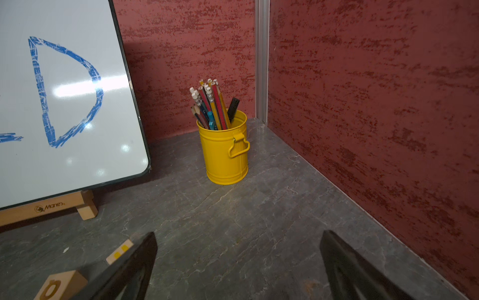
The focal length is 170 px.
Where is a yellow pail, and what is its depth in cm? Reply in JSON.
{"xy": [225, 145], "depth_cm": 28.9}
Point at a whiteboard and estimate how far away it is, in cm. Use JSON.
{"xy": [73, 144], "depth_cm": 27.1}
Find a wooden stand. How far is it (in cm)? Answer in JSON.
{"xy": [78, 199], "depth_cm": 26.1}
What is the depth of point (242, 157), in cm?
32.0
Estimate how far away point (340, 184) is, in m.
0.368
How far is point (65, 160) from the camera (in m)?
0.270
